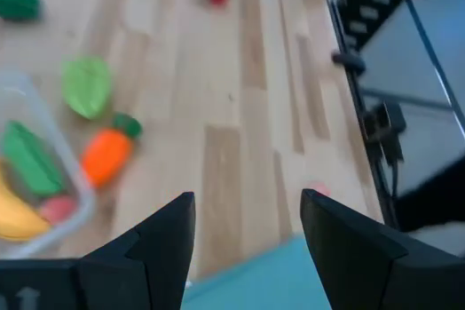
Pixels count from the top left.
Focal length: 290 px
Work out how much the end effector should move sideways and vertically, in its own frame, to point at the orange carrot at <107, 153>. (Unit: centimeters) left by 12.2 centimeters; down by 4.2 centimeters
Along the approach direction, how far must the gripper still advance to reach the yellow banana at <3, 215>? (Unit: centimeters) approx. 11.0 centimeters
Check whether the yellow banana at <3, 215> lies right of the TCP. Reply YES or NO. NO
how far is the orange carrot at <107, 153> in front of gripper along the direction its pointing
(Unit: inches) approx. 6.7 inches
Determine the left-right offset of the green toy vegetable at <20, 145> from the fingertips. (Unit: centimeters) left by 20.2 centimeters
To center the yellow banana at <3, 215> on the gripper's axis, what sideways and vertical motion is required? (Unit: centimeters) left by 19.3 centimeters; down by 7.6 centimeters
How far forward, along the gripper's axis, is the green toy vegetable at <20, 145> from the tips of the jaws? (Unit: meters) approx. 0.162 meters
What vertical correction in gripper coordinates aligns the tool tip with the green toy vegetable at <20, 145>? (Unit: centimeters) down by 3.1 centimeters
